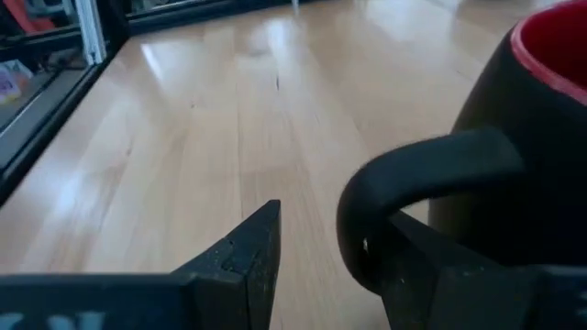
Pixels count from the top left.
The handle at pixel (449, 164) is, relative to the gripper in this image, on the right.
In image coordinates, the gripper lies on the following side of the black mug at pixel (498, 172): left.
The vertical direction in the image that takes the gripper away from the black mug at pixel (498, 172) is down.
